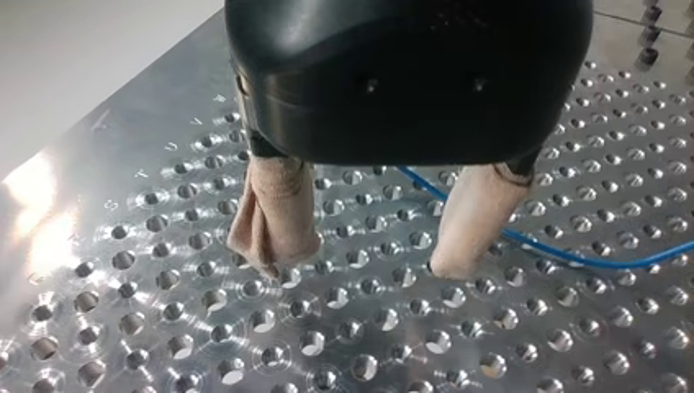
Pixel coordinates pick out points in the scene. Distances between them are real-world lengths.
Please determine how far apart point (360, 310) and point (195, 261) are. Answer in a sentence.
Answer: Point (195, 261) lies at a distance from point (360, 310) of about 67 millimetres.
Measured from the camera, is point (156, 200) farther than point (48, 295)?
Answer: yes
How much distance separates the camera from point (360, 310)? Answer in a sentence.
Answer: The distance between the camera and point (360, 310) comes out to 185 millimetres.
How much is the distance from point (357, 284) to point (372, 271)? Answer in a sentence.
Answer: A string stretched from point (357, 284) to point (372, 271) would measure 9 millimetres.
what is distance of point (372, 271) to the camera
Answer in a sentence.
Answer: From the look of it, point (372, 271) is 197 millimetres from the camera.
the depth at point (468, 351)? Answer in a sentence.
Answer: The depth at point (468, 351) is 178 millimetres.
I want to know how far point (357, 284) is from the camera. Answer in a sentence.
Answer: The distance between the camera and point (357, 284) comes out to 192 millimetres.
